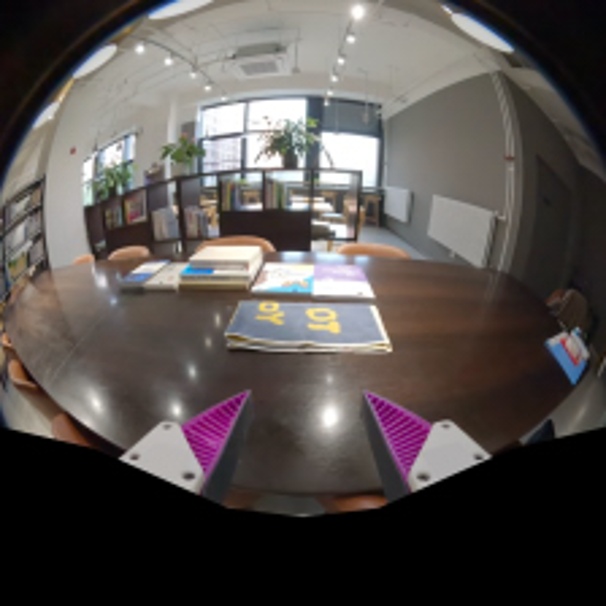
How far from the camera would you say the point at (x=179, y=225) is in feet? 6 feet or so.
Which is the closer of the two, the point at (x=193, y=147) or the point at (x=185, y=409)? Closer: the point at (x=185, y=409)
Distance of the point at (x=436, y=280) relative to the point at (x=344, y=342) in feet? Around 2 feet.
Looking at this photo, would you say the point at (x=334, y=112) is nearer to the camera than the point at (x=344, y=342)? No
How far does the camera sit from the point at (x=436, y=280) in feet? It's 3 feet away.
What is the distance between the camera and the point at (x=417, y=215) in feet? The camera is 13 feet from the point at (x=417, y=215).
